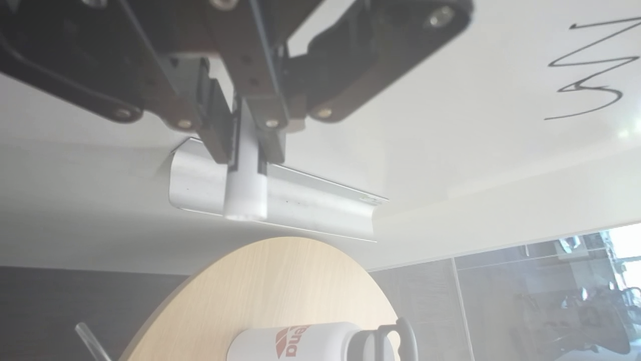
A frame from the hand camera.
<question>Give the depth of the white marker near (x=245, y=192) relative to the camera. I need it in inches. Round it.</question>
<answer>Roughly 6 inches.</answer>
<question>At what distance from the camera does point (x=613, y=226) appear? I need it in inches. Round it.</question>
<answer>Roughly 34 inches.</answer>
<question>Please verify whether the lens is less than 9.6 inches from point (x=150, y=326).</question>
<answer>Nope.</answer>
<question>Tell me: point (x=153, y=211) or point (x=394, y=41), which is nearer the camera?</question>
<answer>Point (x=394, y=41).</answer>
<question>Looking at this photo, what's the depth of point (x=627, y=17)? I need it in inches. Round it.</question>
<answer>Roughly 9 inches.</answer>
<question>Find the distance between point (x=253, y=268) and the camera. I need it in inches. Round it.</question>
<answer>Roughly 24 inches.</answer>
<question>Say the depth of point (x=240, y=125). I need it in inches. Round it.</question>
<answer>Roughly 6 inches.</answer>
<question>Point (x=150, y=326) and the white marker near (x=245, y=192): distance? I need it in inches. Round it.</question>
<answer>Roughly 16 inches.</answer>
